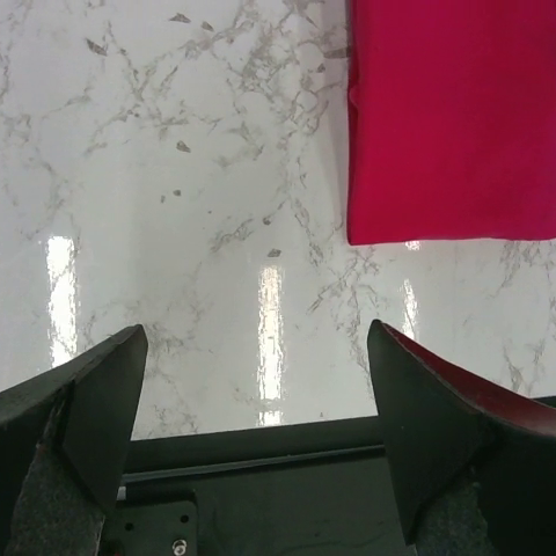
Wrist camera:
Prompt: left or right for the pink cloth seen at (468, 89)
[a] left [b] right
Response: [b]

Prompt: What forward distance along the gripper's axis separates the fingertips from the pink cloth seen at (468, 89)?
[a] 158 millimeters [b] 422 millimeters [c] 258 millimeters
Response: [c]

